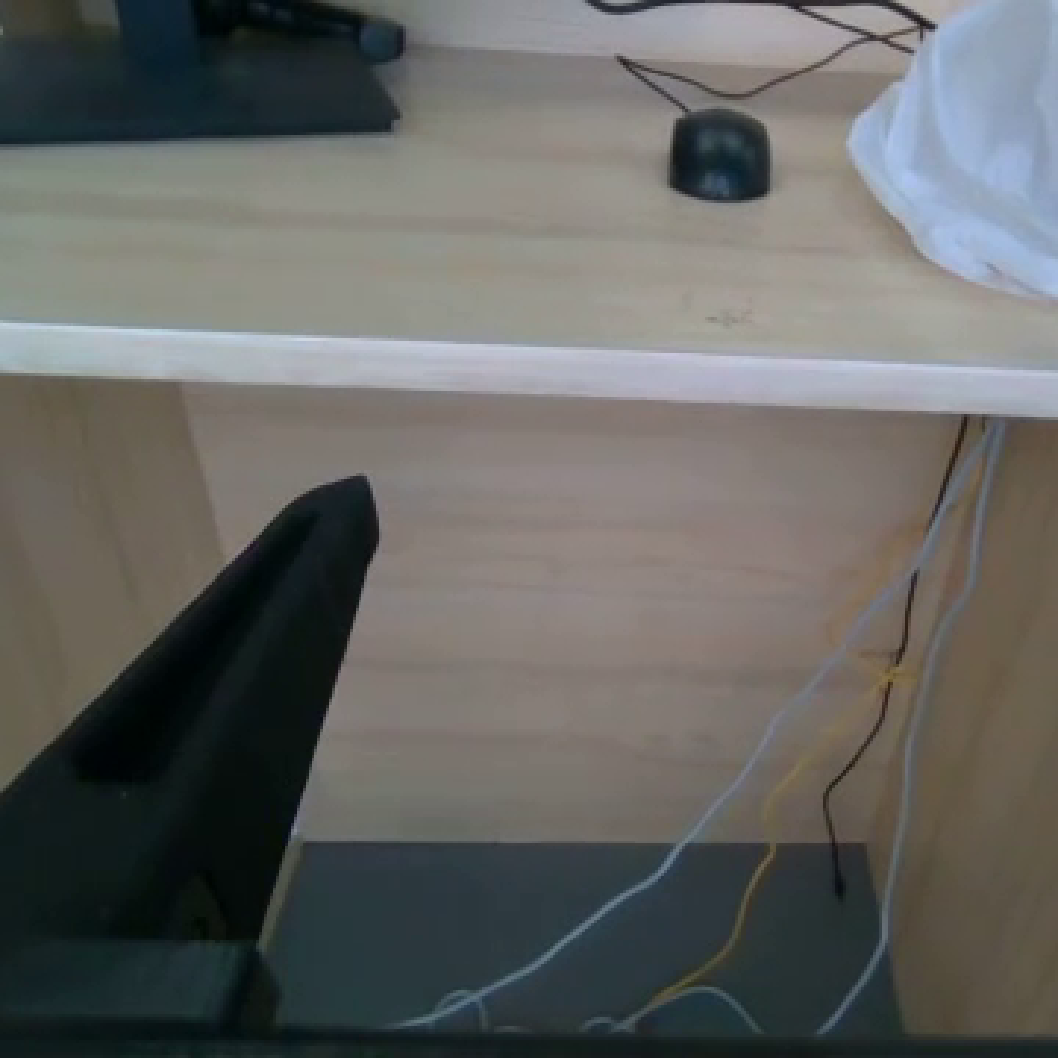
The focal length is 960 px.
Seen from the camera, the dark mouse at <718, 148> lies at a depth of 45.0 centimeters.
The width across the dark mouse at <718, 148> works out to 4.6 centimeters.
